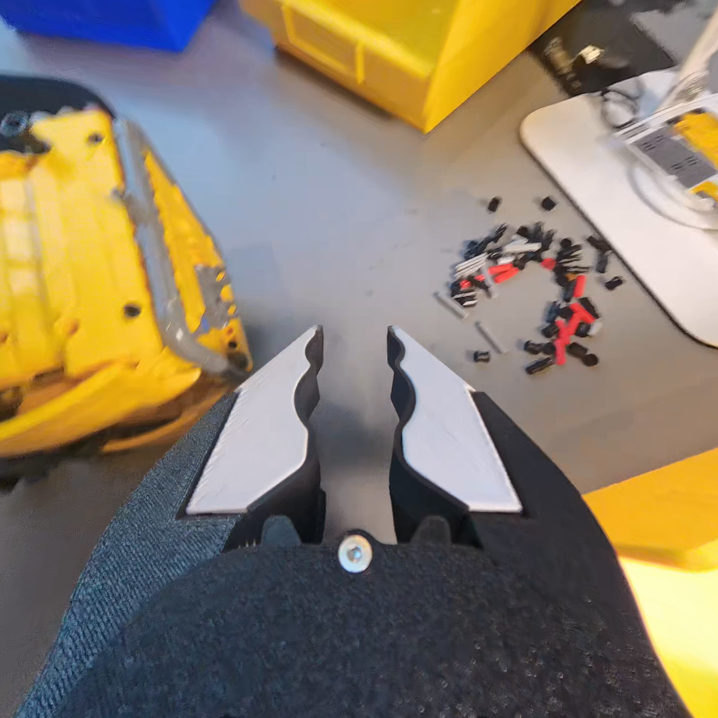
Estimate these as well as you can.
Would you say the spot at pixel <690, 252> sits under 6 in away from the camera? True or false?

False

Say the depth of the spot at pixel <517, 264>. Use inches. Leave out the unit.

8.0

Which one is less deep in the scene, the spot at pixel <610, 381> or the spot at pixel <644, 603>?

spot at pixel <644, 603>

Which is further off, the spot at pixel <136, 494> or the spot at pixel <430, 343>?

spot at pixel <430, 343>

